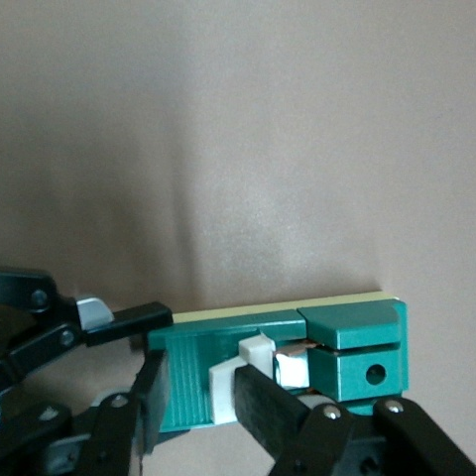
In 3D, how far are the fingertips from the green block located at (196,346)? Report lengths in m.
roughly 0.015 m
